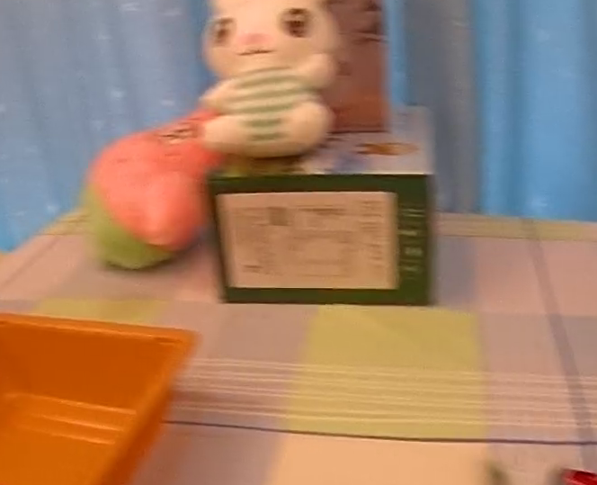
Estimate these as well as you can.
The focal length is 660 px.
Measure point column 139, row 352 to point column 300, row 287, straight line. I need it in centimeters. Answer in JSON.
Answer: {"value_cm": 18.7}
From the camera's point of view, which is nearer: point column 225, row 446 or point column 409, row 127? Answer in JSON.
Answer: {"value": "point column 225, row 446"}
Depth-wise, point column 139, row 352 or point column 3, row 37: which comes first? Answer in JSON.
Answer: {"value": "point column 139, row 352"}
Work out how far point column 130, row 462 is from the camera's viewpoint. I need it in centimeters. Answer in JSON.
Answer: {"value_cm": 43.4}
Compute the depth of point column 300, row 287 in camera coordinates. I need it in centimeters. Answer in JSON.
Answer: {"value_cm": 63.3}
